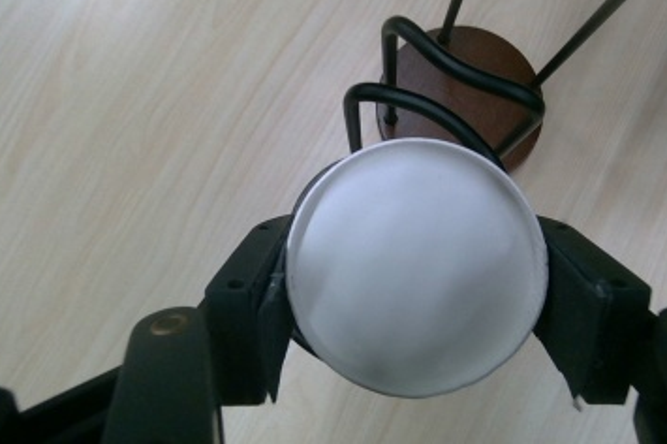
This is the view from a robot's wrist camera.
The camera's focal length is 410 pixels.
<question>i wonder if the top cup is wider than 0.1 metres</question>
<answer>nope</answer>
